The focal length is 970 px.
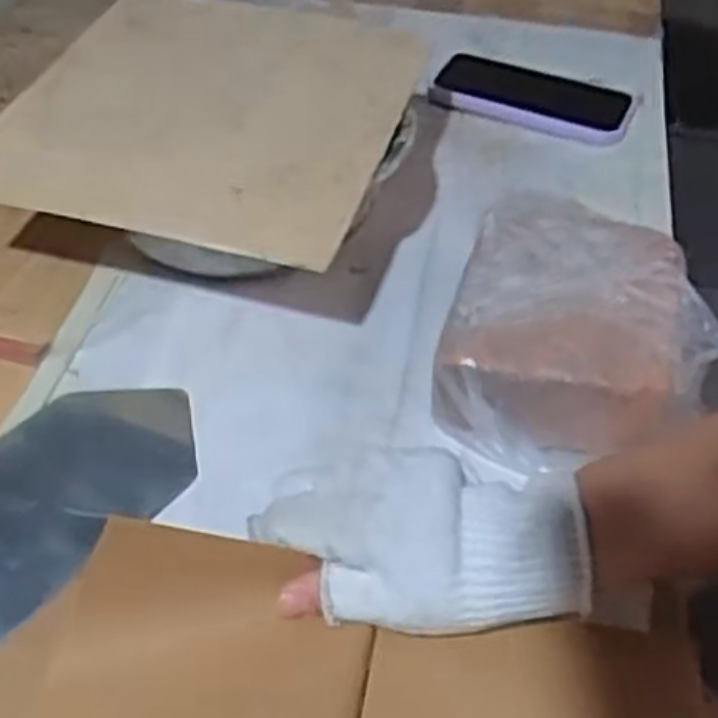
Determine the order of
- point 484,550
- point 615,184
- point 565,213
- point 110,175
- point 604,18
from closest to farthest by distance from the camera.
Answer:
1. point 484,550
2. point 110,175
3. point 565,213
4. point 615,184
5. point 604,18

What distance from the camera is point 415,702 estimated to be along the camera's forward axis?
1.339 feet

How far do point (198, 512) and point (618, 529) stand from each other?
200mm

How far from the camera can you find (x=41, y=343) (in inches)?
22.45

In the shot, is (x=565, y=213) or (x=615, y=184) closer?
(x=565, y=213)

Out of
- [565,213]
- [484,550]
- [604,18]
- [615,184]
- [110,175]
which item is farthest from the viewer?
[604,18]

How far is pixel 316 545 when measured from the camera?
1.368 feet

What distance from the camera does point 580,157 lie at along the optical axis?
0.765 m

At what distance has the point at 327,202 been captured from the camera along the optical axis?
1.815 feet

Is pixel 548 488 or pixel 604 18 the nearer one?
pixel 548 488

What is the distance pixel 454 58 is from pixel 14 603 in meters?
0.584

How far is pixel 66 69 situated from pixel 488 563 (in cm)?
42.3

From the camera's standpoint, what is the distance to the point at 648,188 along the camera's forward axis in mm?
723

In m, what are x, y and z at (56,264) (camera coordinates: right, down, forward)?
(-0.203, -0.063, 0.634)

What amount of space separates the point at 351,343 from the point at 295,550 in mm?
182

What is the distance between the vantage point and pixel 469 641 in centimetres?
42.7

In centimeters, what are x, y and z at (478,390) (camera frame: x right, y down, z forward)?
(5.9, 1.7, 50.3)

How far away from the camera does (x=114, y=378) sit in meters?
0.542

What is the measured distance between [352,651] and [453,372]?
156mm

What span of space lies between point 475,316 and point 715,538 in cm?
17.4

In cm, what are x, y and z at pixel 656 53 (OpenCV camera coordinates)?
(24.2, -25.1, 85.9)

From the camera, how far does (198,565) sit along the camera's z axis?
16.37 inches

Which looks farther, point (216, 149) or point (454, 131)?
point (454, 131)
